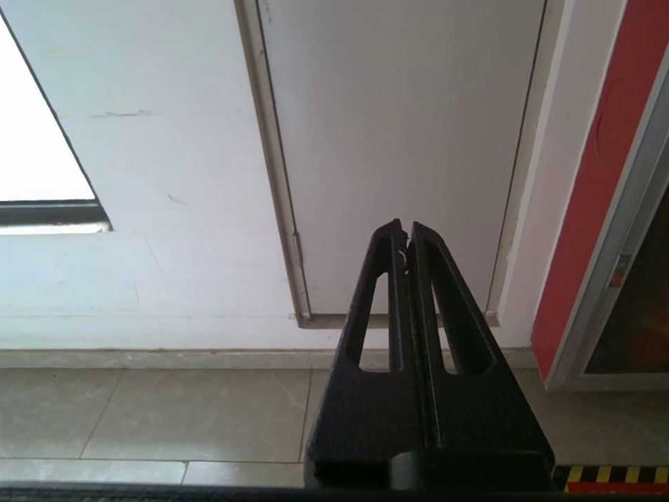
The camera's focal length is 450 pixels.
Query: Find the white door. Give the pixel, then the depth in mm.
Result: (398, 139), 942 mm
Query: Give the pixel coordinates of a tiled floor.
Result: (127, 411)
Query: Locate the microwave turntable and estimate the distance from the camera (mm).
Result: Not in frame.
